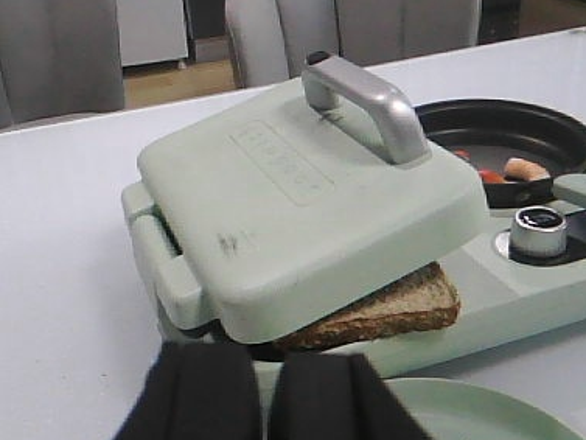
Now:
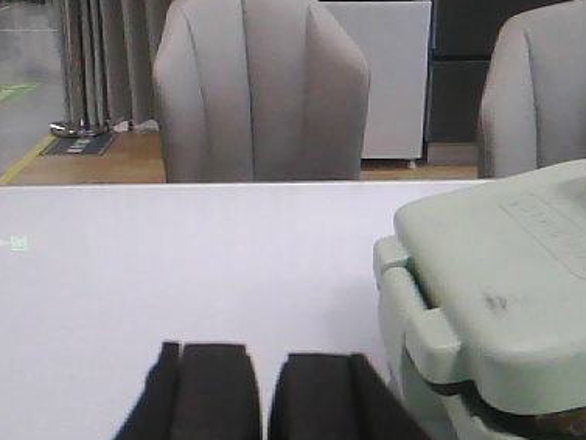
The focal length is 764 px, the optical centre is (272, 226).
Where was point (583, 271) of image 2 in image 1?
[300, 197]
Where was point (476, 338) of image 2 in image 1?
[213, 281]
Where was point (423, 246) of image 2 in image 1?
[164, 191]
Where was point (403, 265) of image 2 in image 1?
[149, 212]
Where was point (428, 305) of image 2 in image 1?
[175, 250]
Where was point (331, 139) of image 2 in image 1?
[87, 58]
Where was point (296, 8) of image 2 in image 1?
out of view
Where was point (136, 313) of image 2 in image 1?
out of view
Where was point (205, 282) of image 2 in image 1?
out of view
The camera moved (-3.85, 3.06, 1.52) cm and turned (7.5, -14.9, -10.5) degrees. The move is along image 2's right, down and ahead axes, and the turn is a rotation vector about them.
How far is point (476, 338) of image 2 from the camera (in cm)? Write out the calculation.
Same point in image 1: (213, 281)
Lens distortion: small
Corrected for the turn = (213, 281) rotated by (-7.5, 14.9, 10.5) degrees = (394, 391)
Disparity in x = 394 - 476 = -82 px
Pixels from centre = 394 - 272 = 122 px
Depth = (focal length × move right - pixels from centre × move ahead) / disparity = (764 × (-3.85) - 122 × 1.52) / (-82) = (-2941.4 - 185.44) / (-82) = -3126.84 / (-82) = 38.1 cm
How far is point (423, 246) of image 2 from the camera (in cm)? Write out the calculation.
Same point in image 1: (164, 191)
Lens distortion: small
Corrected for the turn = (164, 191) rotated by (-7.5, 14.9, 10.5) degrees = (362, 290)
Disparity in x = 362 - 423 = -61 px
Pixels from centre = 362 - 272 = 90 px
Depth = (focal length × move right - pixels from centre × move ahead) / disparity = (764 × (-3.85) - 90 × 1.52) / (-61) = (-2941.4 - 136.8) / (-61) = -3078.2 / (-61) = 50.5 cm
